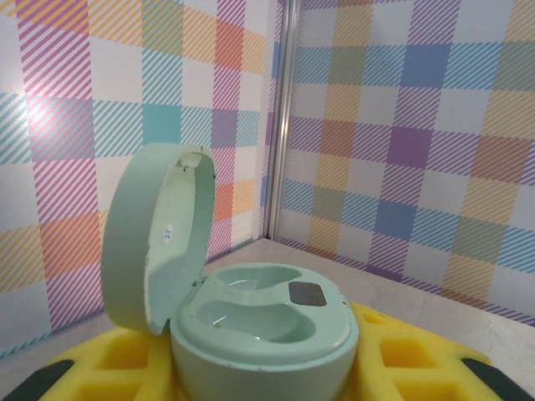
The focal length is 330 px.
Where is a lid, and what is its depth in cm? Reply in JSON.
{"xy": [151, 191], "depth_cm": 5.8}
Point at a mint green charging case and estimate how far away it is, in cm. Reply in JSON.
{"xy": [262, 332], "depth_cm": 6.9}
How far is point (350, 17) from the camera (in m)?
0.772
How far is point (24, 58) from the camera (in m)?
0.414
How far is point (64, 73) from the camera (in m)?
0.455
